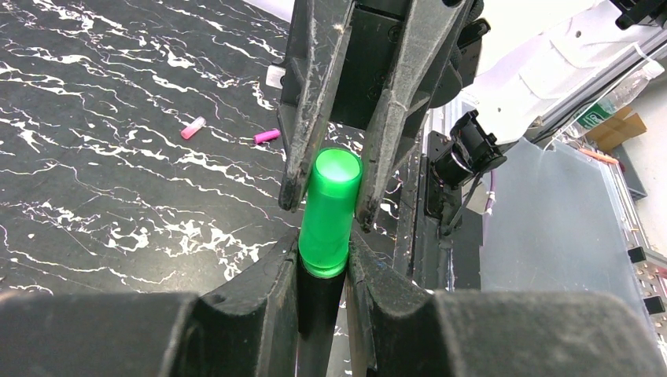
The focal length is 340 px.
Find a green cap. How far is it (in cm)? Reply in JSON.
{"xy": [334, 182], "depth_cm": 9.4}
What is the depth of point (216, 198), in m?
0.442
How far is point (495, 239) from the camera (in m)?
0.589
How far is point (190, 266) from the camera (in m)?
0.389
